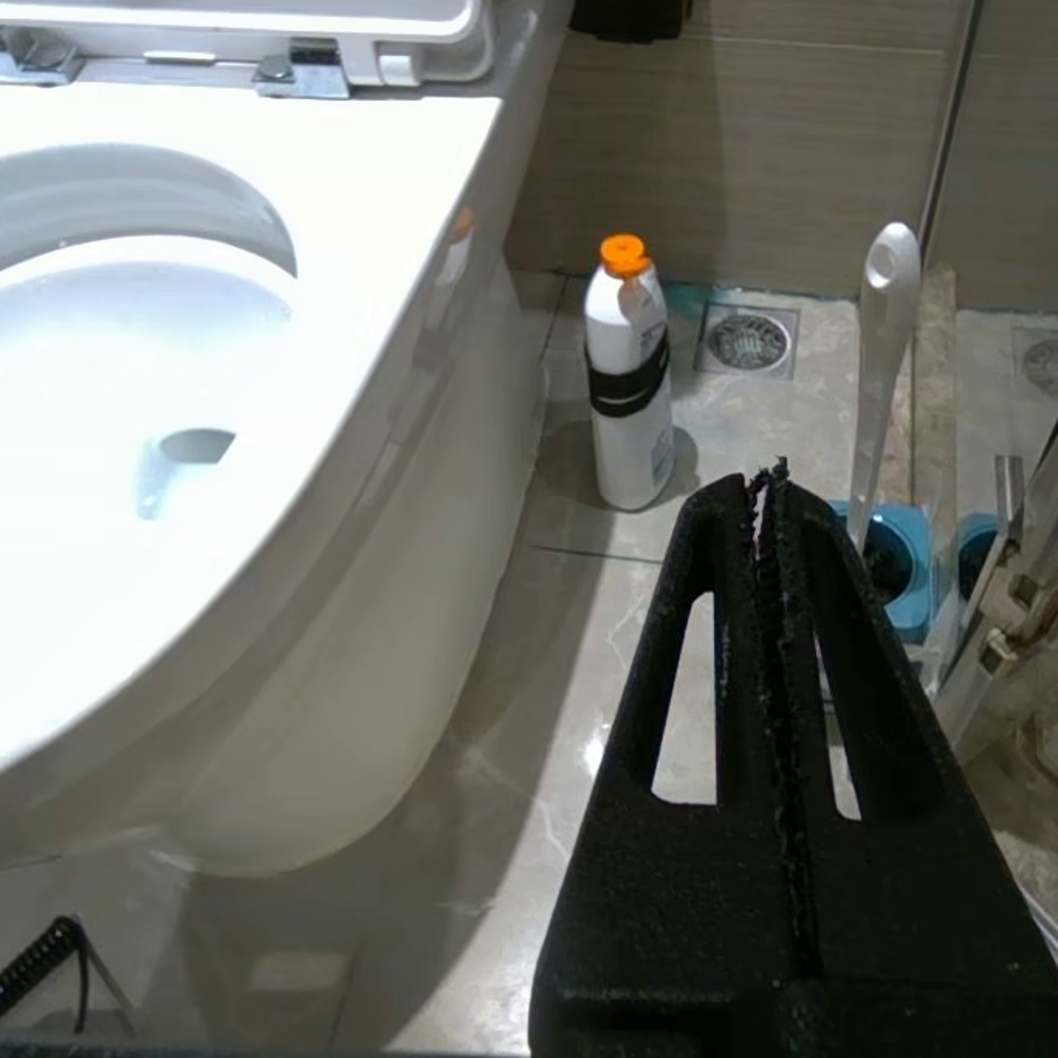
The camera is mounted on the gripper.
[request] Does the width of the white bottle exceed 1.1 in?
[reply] yes
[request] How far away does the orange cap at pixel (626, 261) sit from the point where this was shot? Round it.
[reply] approximately 28 in
